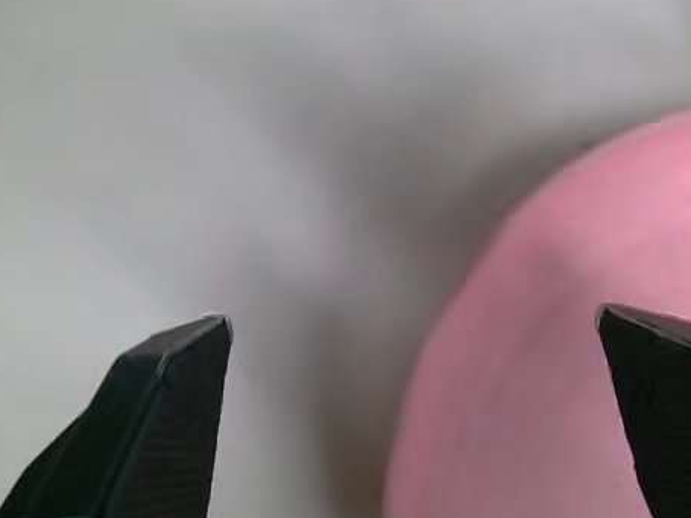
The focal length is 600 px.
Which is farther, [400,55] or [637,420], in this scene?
[400,55]

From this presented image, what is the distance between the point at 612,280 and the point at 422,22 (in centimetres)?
9.6

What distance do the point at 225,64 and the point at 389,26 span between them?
0.05 meters

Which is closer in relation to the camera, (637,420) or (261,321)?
(637,420)

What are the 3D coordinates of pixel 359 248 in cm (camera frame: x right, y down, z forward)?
(0.4, -0.3, 16.3)

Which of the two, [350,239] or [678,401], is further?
[350,239]

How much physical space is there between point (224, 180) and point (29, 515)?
0.12 m

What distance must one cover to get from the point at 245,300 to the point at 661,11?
16.7 centimetres

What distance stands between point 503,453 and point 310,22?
0.13 metres

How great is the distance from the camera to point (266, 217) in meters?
0.16

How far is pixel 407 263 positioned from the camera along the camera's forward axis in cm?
16.3

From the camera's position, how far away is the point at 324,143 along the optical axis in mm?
171

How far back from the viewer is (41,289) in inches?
5.81

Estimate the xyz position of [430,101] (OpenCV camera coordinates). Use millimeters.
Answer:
(25, -47, 180)

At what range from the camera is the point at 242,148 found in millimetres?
167

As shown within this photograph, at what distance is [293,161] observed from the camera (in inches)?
6.63

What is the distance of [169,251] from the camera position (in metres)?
0.16

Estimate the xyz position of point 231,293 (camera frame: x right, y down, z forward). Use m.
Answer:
(-0.029, 0.009, 0.155)

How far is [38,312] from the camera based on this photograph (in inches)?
5.74

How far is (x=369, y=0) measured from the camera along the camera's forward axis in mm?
187

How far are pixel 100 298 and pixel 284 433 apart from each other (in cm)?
5.6
